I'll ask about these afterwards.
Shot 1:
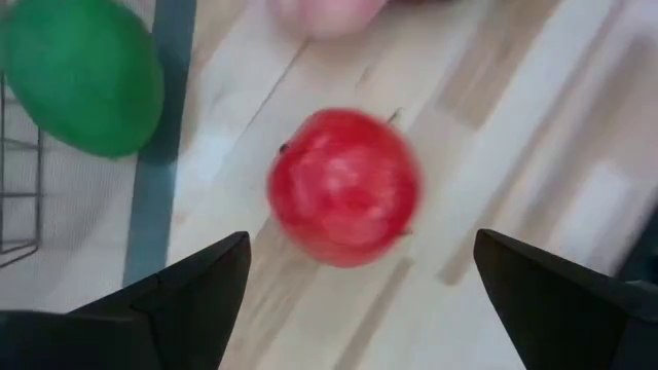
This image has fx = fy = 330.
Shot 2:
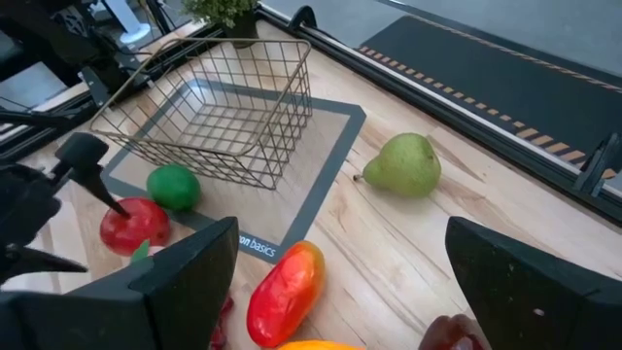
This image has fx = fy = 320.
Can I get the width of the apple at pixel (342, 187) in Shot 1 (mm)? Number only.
68
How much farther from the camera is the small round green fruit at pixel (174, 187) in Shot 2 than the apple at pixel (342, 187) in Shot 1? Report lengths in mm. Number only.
292
